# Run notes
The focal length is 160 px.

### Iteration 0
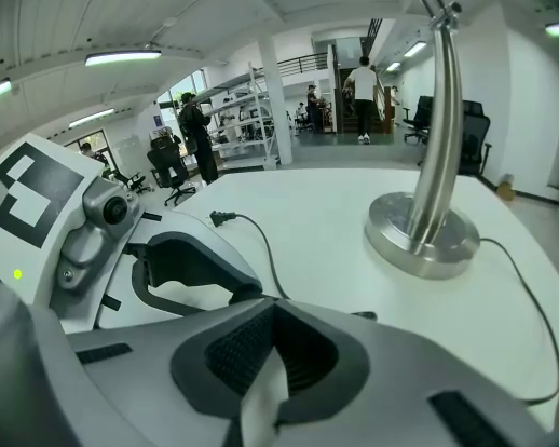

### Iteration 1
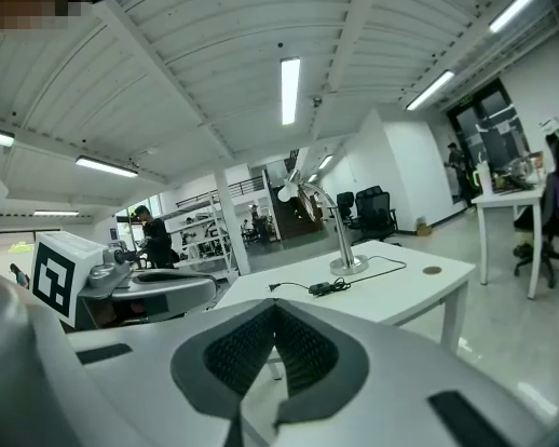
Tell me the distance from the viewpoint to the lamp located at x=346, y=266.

574 mm.

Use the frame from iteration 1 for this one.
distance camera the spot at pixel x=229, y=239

3807 mm.

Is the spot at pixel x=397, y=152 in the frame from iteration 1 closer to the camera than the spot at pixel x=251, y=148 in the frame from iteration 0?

Yes.

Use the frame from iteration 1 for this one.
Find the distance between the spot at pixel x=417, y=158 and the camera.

2663 mm.

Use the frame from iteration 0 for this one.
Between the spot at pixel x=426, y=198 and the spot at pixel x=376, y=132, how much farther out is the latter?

3666 mm.

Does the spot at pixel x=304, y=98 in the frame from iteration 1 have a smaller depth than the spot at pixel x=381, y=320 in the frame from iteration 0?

No.

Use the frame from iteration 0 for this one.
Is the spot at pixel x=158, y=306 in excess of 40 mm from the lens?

Yes.

